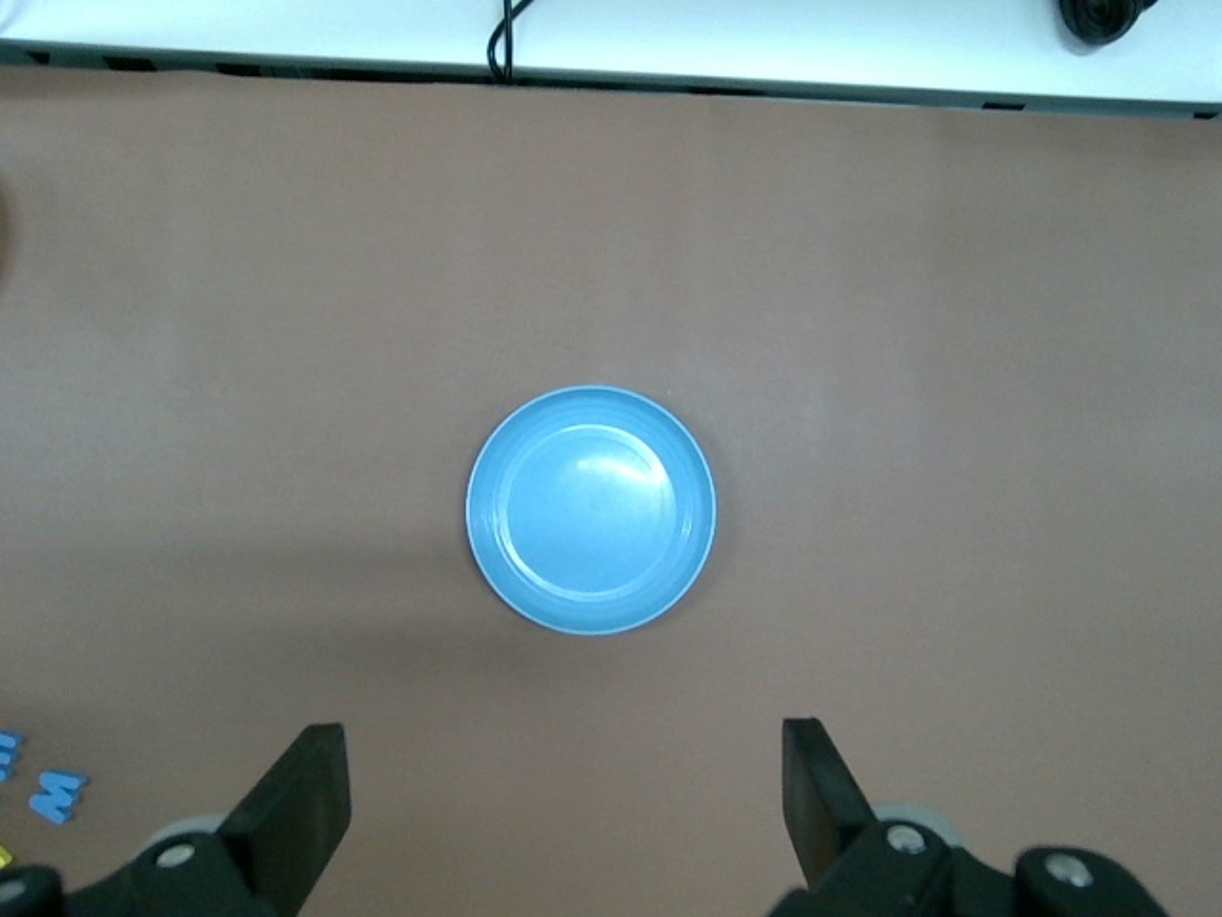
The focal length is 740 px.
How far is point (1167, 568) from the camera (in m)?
0.61
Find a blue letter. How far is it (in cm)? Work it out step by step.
Position in the image: (60, 793)
Endpoints: (47, 818), (66, 772)
Size in the image = √((66 - 47)² + (818 - 772)²) = 50 px
Physical size ≈ 4.0 cm
Distance from the camera = focal length · physical size / size in the image = 740 · 4.0 / 50 = 59.2 cm
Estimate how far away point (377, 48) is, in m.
0.61
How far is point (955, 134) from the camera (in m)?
0.62
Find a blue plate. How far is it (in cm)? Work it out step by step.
Position in the image: (590, 511)
Endpoints: (464, 511), (716, 511)
Size in the image = 716 - 464 = 252 px
Physical size ≈ 20.0 cm
Distance from the camera = focal length · physical size / size in the image = 740 · 20.0 / 252 = 58.7 cm
